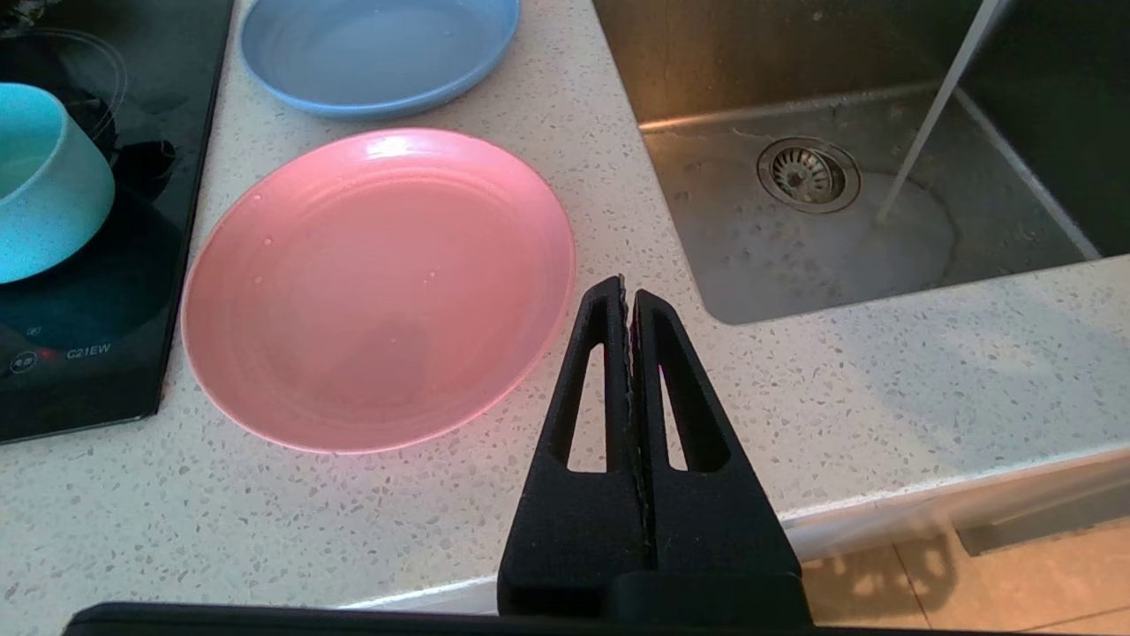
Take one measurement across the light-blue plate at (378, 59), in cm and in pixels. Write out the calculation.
Actual size ≈ 17.2 cm
Endpoints: (244, 59), (500, 59)
Apparent size = 500 - 244 = 256 px
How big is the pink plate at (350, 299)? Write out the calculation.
Actual size ≈ 19.7 cm
Endpoints: (188, 354), (570, 227)
Apparent size = √((570 - 188)² + (354 - 227)²) = 403 px
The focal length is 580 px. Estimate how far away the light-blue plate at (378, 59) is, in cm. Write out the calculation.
Distance = focal length · actual size / apparent size = 580 · 17.2 / 256 = 39.0 cm
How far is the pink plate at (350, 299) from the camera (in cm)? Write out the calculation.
Distance = focal length · actual size / apparent size = 580 · 19.7 / 403 = 28.4 cm
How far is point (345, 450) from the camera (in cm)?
24.9
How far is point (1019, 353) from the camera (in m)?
0.306
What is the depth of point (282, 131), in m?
0.382
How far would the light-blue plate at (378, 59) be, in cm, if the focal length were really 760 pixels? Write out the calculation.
Distance = focal length · actual size / apparent size = 760 · 17.2 / 256 = 51.1 cm
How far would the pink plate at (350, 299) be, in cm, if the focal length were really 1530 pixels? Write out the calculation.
Distance = focal length · actual size / apparent size = 1530 · 19.7 / 403 = 74.8 cm
